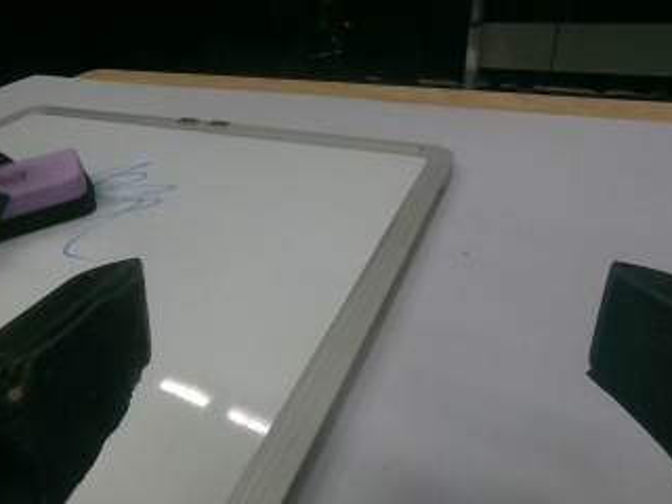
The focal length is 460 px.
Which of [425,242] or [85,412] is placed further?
[425,242]

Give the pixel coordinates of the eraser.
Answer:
(49, 177)

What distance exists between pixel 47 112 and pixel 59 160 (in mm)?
222

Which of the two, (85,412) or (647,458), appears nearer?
(85,412)

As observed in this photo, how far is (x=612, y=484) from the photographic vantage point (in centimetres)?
14.7

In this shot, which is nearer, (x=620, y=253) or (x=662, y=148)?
(x=620, y=253)

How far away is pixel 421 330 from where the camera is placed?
20.2 cm

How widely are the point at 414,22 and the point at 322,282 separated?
1.70 metres

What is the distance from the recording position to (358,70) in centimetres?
187.3

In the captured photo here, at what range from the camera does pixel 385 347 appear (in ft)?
0.64

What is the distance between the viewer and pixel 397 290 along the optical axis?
22.2 centimetres

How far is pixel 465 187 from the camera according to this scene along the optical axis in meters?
0.29

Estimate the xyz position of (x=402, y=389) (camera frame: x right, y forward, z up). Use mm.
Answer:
(26, 180, -54)

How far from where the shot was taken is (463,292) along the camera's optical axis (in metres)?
0.22

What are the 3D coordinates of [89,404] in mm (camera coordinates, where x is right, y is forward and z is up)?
(-38, 69, -23)

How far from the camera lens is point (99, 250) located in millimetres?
262

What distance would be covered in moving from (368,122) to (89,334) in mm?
347

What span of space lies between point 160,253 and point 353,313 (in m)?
0.12
